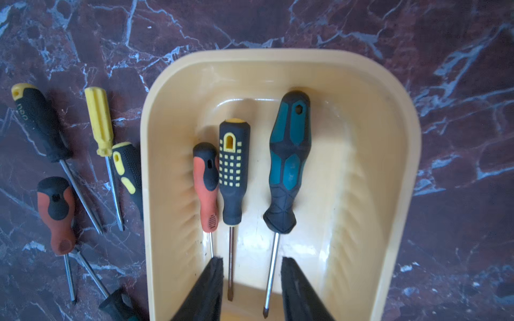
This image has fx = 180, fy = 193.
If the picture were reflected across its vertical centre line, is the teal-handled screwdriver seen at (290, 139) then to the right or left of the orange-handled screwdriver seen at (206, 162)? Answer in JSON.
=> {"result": "left"}
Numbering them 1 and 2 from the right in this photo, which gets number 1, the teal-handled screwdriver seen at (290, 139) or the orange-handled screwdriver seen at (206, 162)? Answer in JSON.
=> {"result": "the teal-handled screwdriver"}
